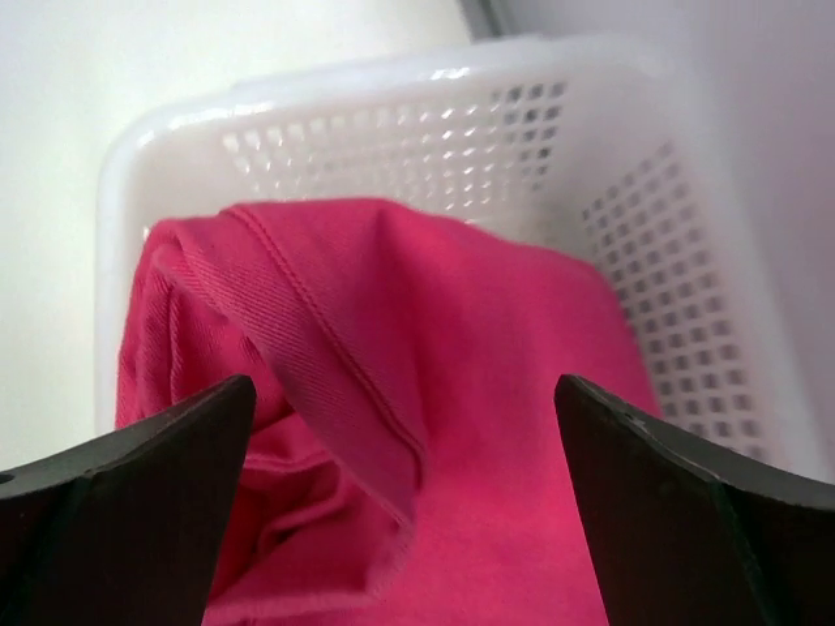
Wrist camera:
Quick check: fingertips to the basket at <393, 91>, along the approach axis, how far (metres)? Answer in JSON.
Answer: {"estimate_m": 0.147}
